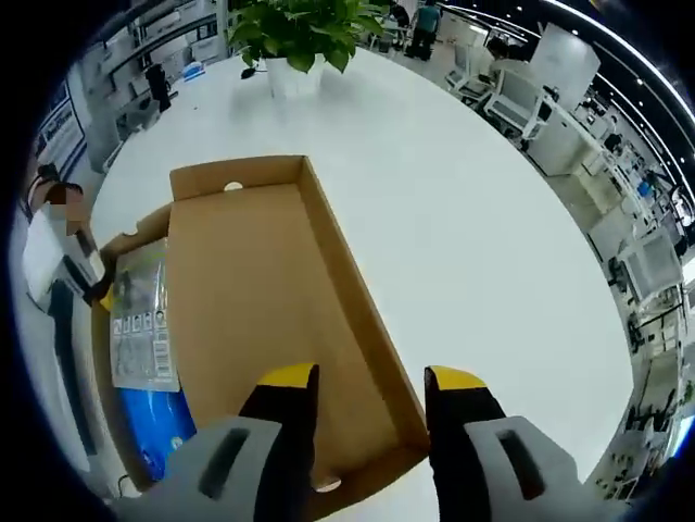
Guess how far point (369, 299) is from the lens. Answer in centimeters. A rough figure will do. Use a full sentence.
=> Point (369, 299) lies at roughly 17 cm from the camera.
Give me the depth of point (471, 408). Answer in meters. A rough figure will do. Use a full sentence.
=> The range from the camera to point (471, 408) is 0.07 m.
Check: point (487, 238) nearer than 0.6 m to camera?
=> Yes.
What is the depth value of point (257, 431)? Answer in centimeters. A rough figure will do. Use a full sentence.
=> Point (257, 431) has a depth from the camera of 5 cm.
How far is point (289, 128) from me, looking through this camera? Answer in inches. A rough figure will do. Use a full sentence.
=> Relative to the camera, point (289, 128) sits at a depth of 15 in.
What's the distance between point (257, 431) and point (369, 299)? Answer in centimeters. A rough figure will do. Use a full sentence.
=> In the real scene, point (257, 431) and point (369, 299) are separated by 12 cm, point to point.
